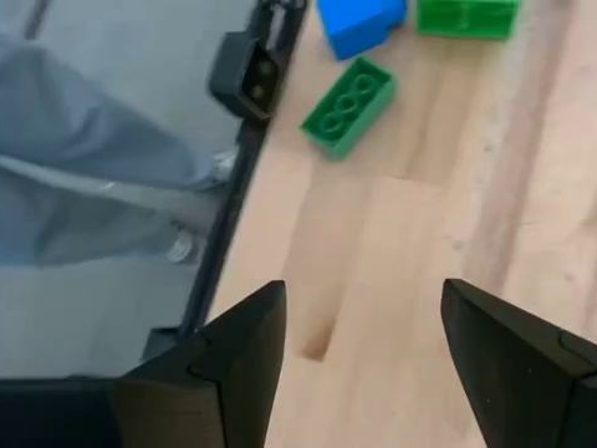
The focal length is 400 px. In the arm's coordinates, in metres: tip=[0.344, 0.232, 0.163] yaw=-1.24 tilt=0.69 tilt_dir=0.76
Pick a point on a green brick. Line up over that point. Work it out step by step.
Green brick: pixel (347, 106)
Where the gripper would land: (420, 317)
Error right in the picture ≈ -0.037 m
Error up in the picture ≈ 0.138 m
Picture right, in the arm's axes = (cos(yaw), sin(yaw)) = (cos(-1.24), sin(-1.24)) = (0.325, -0.946)
Picture up, in the arm's axes = (-sin(yaw), cos(yaw)) = (0.946, 0.325)
Move = error right · picture right + error up · picture up = -0.037 · (0.325, -0.946) + 0.138 · (0.946, 0.325) = (0.119, 0.080) m
New position = tip + move = (0.344, 0.232) + (0.119, 0.080) = (0.463, 0.312) m
Length of the move = √(0.119² + 0.080²) = 0.143 m
Lined up already (within 0.02 m)? 0.143 ≥ 0.02, so no
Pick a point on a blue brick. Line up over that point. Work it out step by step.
Blue brick: pixel (358, 19)
Where the gripper would land: (420, 317)
Error right in the picture ≈ -0.024 m
Error up in the picture ≈ 0.190 m
Picture right, in the arm's axes = (cos(yaw), sin(yaw)) = (cos(-1.24), sin(-1.24)) = (0.325, -0.946)
Picture up, in the arm's axes = (-sin(yaw), cos(yaw)) = (0.946, 0.325)
Move = error right · picture right + error up · picture up = -0.024 · (0.325, -0.946) + 0.190 · (0.946, 0.325) = (0.172, 0.084) m
New position = tip + move = (0.344, 0.232) + (0.172, 0.084) = (0.516, 0.316) m
Length of the move = √(0.172² + 0.084²) = 0.191 m
Lined up already (within 0.02 m)? 0.191 ≥ 0.02, so no
